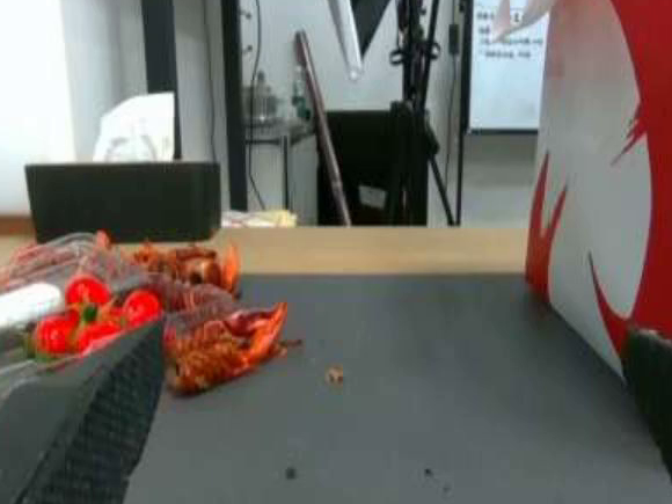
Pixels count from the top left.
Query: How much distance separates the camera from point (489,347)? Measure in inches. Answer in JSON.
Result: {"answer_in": 15.5}
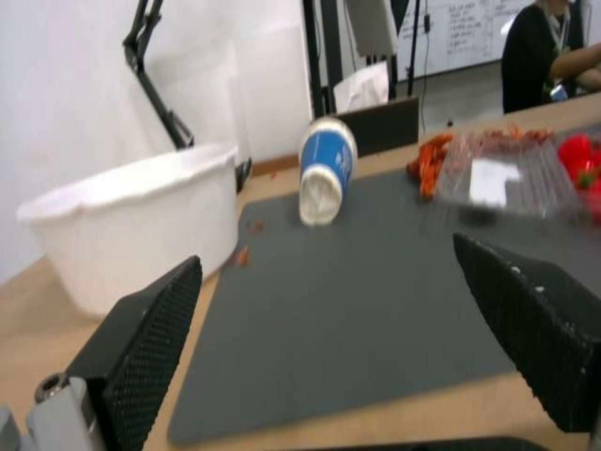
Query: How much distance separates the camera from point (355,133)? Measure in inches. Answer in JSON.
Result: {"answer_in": 25.7}
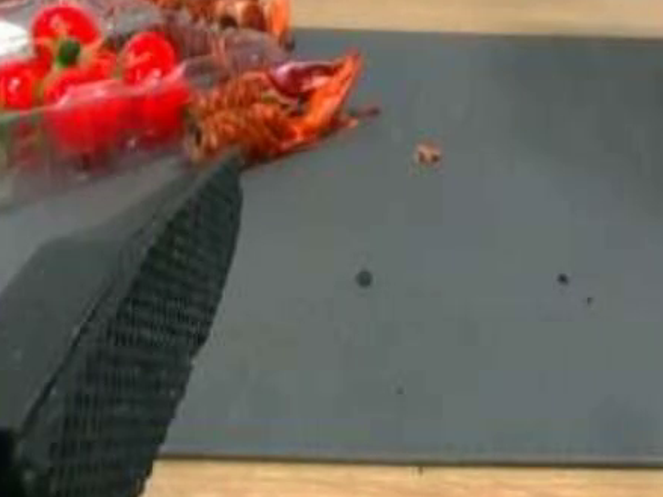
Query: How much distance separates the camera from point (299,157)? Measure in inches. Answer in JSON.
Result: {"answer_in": 13.3}
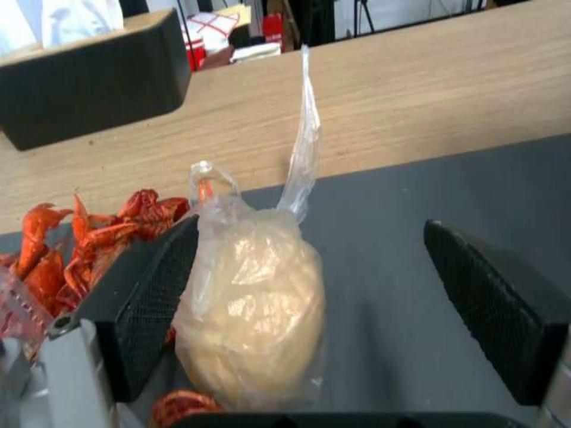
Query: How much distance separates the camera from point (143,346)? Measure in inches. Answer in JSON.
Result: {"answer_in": 3.1}
